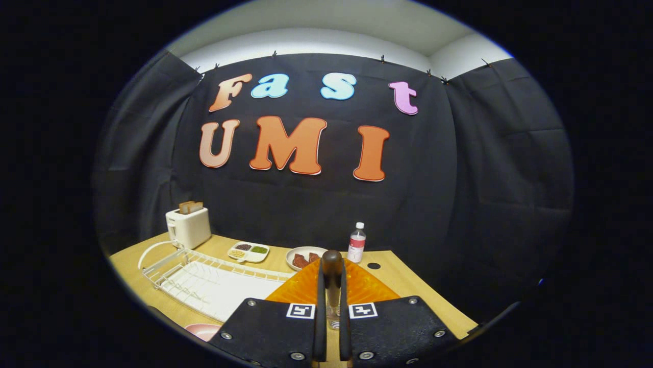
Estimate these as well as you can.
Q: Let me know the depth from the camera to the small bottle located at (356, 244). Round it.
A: 54 centimetres.
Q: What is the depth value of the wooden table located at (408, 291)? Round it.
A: 36 centimetres.
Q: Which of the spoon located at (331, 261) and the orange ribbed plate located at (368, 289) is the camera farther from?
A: The spoon.
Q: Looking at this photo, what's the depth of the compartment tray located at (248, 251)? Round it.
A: 52 centimetres.
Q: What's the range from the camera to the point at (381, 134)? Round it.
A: 71 centimetres.
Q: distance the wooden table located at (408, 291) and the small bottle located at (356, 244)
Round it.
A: 26 centimetres.
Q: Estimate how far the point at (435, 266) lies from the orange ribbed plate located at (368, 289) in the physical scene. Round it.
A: 97 centimetres.
